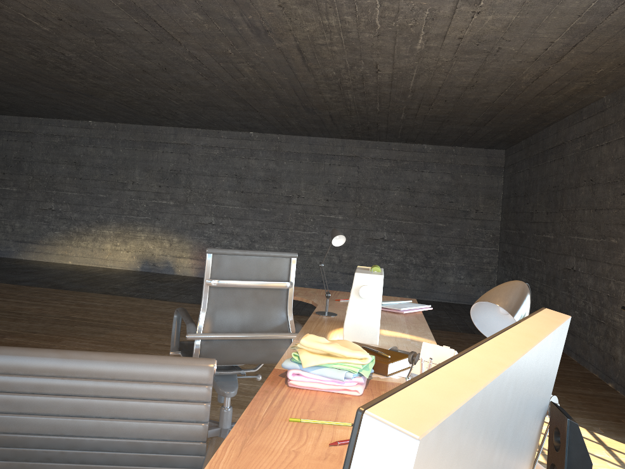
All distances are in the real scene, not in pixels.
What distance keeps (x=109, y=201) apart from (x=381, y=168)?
488 centimetres

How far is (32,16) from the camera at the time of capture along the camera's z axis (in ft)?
13.5

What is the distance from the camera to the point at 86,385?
4.17ft

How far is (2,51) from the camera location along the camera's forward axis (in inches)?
210

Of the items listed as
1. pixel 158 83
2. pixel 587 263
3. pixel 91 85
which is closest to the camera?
pixel 587 263

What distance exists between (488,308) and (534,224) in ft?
22.9

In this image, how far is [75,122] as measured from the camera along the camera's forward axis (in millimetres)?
10074

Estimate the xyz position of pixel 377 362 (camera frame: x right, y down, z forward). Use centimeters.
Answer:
(20, 39, 175)

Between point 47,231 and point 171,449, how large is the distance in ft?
32.7

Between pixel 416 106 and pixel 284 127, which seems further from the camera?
pixel 284 127

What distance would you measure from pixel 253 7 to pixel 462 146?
6373 millimetres

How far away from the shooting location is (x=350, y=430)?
1297 mm

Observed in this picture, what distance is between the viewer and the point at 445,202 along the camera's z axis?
935 centimetres

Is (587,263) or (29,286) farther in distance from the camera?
(29,286)

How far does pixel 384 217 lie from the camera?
947 centimetres

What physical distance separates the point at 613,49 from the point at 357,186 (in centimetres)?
591

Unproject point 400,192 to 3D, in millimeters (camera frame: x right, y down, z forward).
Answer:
(1485, -704, 9428)

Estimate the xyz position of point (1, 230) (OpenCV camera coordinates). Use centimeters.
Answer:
(-569, -8, 1030)

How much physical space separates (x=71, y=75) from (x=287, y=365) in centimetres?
568

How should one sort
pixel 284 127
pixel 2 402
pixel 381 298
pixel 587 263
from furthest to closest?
pixel 284 127
pixel 587 263
pixel 381 298
pixel 2 402

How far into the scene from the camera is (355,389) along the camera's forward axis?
1530mm

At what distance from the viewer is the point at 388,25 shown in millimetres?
3657

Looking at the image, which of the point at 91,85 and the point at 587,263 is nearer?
the point at 587,263
